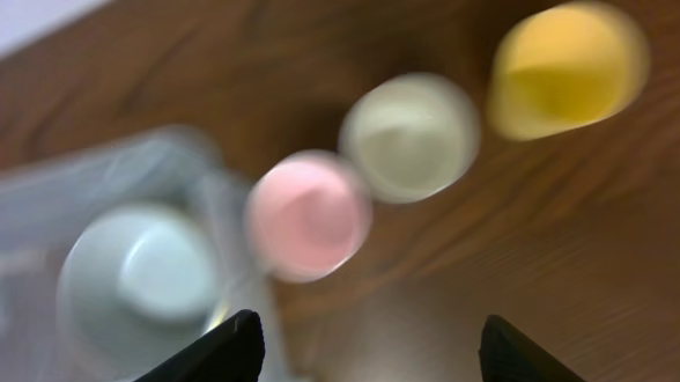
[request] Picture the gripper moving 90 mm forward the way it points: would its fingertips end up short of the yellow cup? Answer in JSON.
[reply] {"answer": true}
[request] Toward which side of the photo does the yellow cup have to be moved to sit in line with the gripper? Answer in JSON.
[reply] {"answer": "left"}
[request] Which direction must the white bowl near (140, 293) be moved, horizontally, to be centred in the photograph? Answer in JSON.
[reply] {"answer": "right"}
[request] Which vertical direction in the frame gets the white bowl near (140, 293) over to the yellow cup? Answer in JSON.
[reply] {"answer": "up"}
